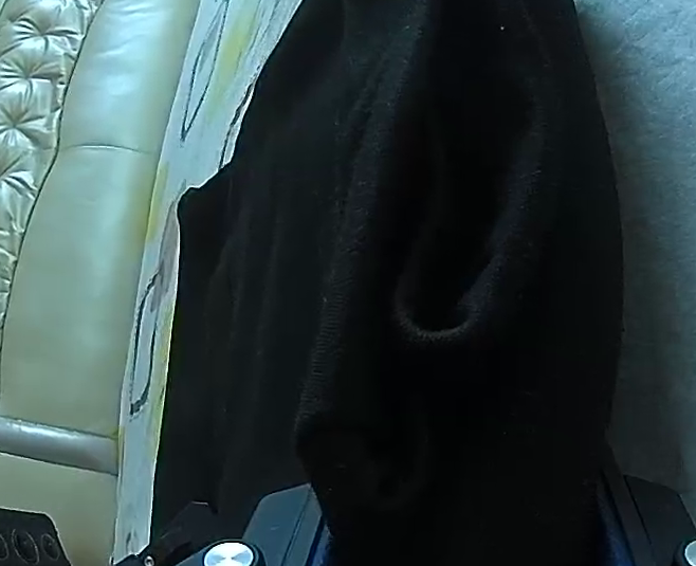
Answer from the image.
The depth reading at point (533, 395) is 9.2 cm.
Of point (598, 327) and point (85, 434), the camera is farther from point (85, 434).
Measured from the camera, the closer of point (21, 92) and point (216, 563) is point (216, 563).
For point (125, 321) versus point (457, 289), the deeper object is point (125, 321).
